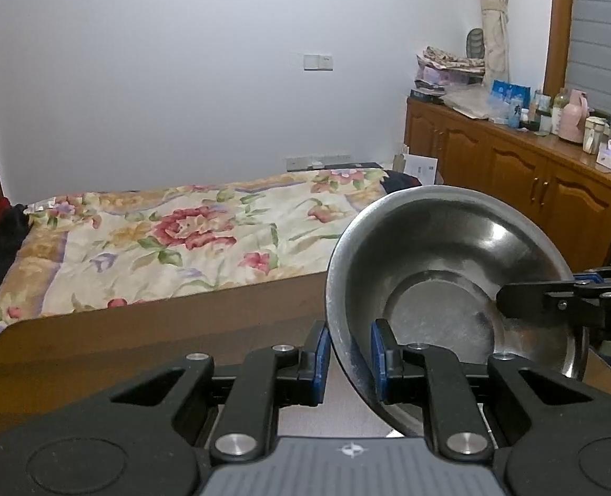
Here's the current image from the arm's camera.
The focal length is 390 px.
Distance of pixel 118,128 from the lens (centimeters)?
180.5

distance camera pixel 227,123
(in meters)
1.964

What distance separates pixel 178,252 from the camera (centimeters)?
102.2

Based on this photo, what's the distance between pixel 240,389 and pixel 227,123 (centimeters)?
203.9

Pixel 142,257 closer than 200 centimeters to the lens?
Yep.

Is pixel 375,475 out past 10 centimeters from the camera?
Nope.

